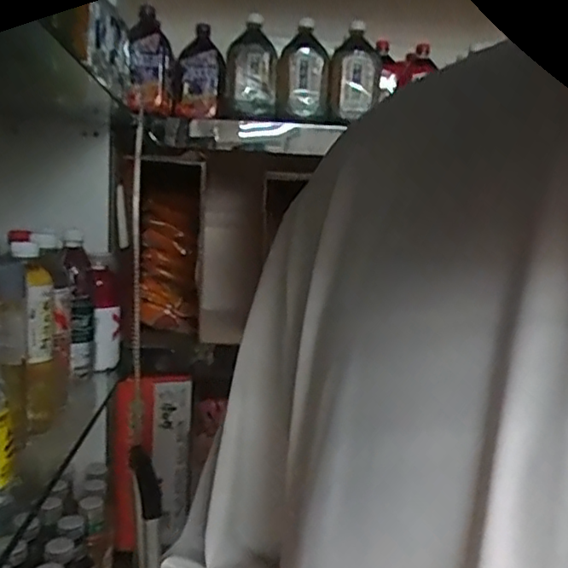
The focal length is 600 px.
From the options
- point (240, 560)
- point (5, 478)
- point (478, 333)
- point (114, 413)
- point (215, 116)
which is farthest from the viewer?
point (215, 116)

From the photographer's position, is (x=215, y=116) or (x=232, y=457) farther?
(x=215, y=116)

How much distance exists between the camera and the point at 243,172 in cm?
132.6

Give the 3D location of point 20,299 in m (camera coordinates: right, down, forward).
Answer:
(-0.287, 0.017, 0.649)

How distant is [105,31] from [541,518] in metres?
0.979

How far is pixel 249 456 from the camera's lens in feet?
1.099

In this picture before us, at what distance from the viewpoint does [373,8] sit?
1.247 m

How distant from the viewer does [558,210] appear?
0.190 metres

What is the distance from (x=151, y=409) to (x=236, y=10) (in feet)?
2.679

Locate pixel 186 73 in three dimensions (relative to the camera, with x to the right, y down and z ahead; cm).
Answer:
(-19.7, -42.4, 120.1)

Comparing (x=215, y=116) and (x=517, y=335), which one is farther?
(x=215, y=116)

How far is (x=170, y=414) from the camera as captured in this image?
116.0 cm

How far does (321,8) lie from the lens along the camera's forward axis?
118.8 cm

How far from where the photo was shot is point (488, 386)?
0.611ft

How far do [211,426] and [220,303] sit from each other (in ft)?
1.121

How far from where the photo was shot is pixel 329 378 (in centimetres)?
24.4

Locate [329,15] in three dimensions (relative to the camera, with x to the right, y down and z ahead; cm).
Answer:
(9.1, -53.6, 119.2)

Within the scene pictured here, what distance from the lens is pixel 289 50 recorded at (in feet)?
3.721

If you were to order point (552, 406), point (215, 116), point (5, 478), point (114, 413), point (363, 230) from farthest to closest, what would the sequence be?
point (215, 116)
point (114, 413)
point (5, 478)
point (363, 230)
point (552, 406)

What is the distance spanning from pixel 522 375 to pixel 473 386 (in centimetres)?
1.7

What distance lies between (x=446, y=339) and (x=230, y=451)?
166 millimetres

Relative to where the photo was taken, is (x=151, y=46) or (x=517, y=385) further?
(x=151, y=46)

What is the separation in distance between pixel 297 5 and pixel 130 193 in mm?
502
